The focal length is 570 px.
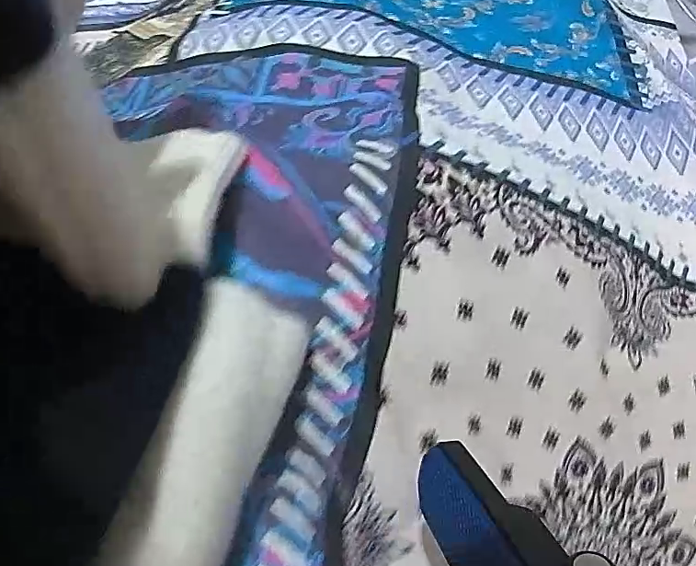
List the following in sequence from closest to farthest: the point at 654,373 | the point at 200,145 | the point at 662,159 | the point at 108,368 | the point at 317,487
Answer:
the point at 108,368 → the point at 317,487 → the point at 200,145 → the point at 654,373 → the point at 662,159

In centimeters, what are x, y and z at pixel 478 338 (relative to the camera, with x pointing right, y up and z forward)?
(4.6, -1.8, 19.4)

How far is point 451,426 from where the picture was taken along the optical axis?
18.2 centimetres

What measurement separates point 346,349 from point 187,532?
0.249 ft

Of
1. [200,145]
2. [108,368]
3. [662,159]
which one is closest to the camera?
[108,368]

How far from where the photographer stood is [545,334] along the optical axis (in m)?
0.20

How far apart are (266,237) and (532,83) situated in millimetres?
199

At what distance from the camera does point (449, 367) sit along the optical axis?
0.613 ft

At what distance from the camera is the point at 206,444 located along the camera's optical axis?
12.8 centimetres

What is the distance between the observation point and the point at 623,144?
0.28 meters

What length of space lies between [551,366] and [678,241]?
0.399 ft

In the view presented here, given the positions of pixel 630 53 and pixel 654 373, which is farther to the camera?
pixel 630 53

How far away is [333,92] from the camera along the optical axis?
0.25 meters

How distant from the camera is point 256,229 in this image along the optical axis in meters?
0.18

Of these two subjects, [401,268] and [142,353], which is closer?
[142,353]

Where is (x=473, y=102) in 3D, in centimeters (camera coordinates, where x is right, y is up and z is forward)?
(6.6, 8.8, 27.0)

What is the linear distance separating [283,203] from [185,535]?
0.372 feet

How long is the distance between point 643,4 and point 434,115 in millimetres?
280

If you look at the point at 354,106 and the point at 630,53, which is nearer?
the point at 354,106

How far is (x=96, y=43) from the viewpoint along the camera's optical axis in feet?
1.33

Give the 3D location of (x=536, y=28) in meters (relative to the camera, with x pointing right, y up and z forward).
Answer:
(0.131, 0.160, 0.330)

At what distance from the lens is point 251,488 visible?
151mm

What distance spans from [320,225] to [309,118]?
2.63 inches
